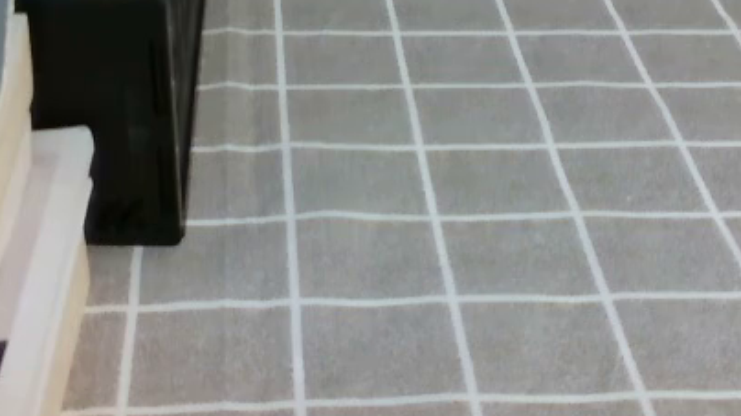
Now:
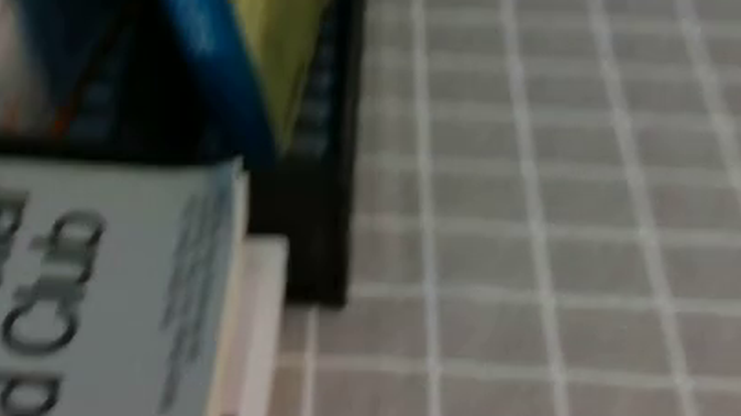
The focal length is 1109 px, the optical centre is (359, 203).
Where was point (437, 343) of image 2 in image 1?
[298, 276]
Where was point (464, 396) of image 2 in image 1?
[335, 333]
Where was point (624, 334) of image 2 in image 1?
[532, 251]
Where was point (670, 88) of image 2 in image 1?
[565, 1]
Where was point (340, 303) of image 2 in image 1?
[173, 239]
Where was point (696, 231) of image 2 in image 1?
[608, 139]
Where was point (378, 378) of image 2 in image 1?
[223, 319]
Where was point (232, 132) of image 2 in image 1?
hidden
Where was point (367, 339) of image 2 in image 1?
[209, 276]
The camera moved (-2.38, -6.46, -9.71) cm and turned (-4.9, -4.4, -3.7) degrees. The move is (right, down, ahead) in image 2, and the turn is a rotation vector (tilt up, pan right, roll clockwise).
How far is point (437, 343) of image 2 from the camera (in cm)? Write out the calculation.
Match in image 1: (298, 276)
Lens distortion: small
Without the rotation = (298, 276) rotated by (4.9, 4.4, 3.7) degrees = (382, 180)
Disparity in y = 180 − 343 = -163 px
Pixels from centre = 180 − 203 = -23 px
Depth = (focal length × move down − pixels from centre × move ahead) ÷ disparity = (1109 × (-6.46) − (-23) × (-9.71)) ÷ (-163) = (-7164.14 − 223.33) ÷ (-163) = -7387.47 ÷ (-163) = 45.3 cm
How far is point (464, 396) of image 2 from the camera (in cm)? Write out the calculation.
Match in image 1: (335, 333)
Lens distortion: small
Without the rotation = (335, 333) rotated by (4.9, 4.4, 3.7) degrees = (415, 239)
Disparity in y = 239 − 396 = -157 px
Pixels from centre = 239 − 203 = 36 px
Depth = (focal length × move down − pixels from centre × move ahead) ÷ disparity = (1109 × (-6.46) − 36 × (-9.71)) ÷ (-157) = (-7164.14 − (-349.56)) ÷ (-157) = -6814.58 ÷ (-157) = 43.4 cm
